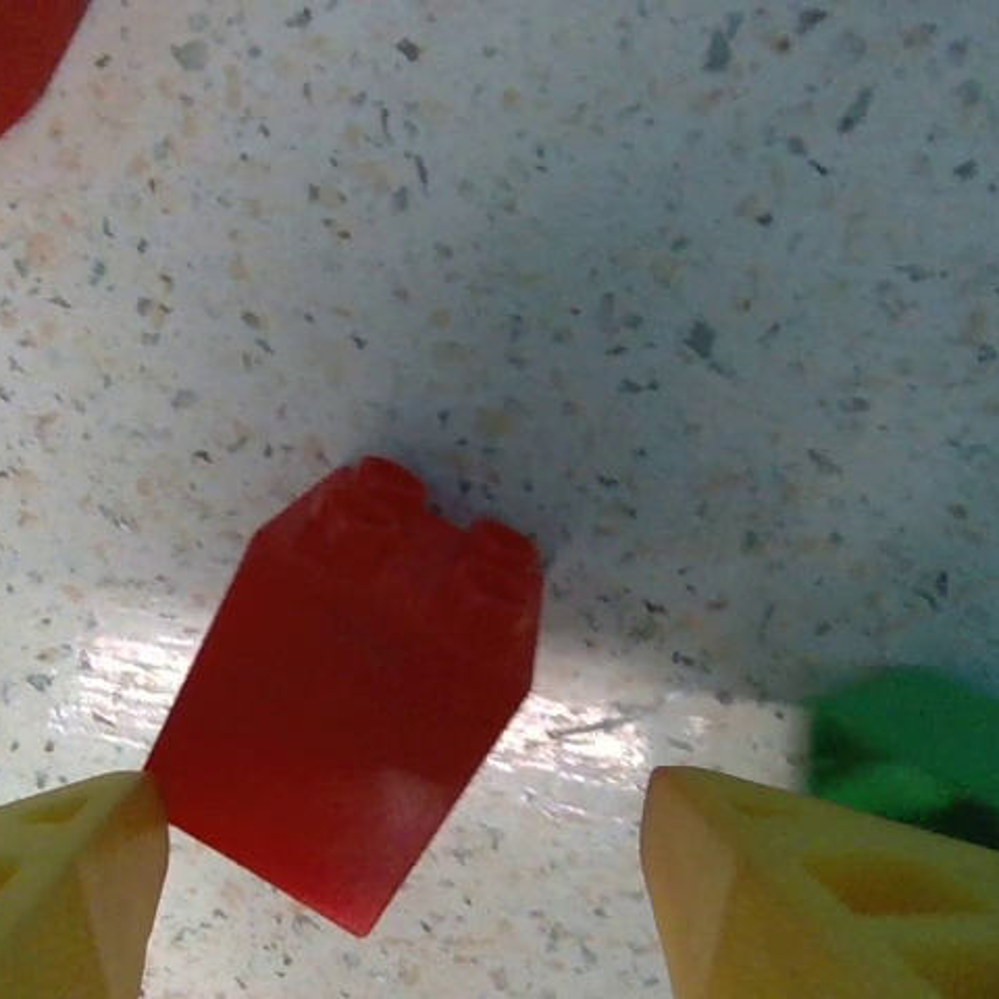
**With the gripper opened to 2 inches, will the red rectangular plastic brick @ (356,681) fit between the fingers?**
Yes

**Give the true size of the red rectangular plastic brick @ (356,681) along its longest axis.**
1.8 inches

